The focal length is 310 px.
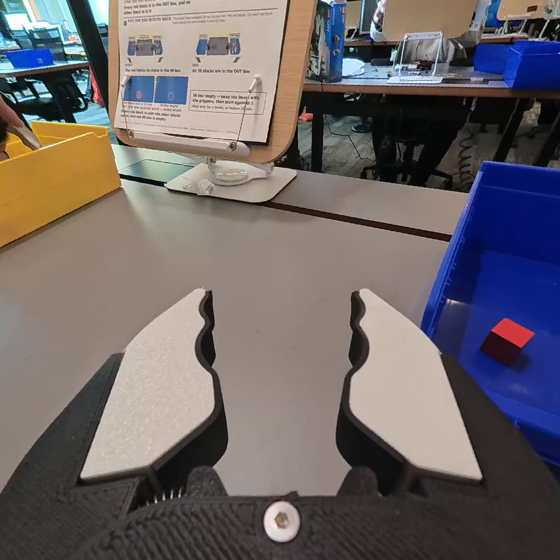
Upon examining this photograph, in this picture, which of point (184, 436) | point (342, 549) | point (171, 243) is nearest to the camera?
point (342, 549)

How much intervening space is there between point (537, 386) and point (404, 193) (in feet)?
1.289

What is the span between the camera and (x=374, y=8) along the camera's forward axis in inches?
121.88

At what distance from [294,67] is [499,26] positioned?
13.377 ft

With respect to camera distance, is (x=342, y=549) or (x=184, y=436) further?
(x=184, y=436)

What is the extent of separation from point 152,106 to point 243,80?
16.2 cm

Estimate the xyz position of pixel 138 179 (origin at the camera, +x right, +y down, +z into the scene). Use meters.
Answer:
(-0.298, -0.205, 0.673)

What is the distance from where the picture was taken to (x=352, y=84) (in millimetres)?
1460

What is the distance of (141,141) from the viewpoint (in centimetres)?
52.2

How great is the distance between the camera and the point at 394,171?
2.122 meters

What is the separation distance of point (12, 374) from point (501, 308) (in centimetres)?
48.3

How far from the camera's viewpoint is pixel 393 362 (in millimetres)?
85

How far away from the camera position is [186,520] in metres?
0.046

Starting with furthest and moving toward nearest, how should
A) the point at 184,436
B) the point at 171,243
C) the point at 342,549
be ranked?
the point at 171,243
the point at 184,436
the point at 342,549

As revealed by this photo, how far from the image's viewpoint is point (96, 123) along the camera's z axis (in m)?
4.410

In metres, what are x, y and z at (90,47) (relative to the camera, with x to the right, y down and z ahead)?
(-0.482, -0.579, 0.844)

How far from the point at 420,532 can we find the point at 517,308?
1.146 ft

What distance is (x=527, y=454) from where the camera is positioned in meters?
0.060

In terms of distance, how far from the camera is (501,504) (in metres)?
0.051

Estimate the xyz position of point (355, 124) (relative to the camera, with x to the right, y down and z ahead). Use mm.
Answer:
(910, -1826, 3884)

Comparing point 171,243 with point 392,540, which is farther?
point 171,243

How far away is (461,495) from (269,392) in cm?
21.0
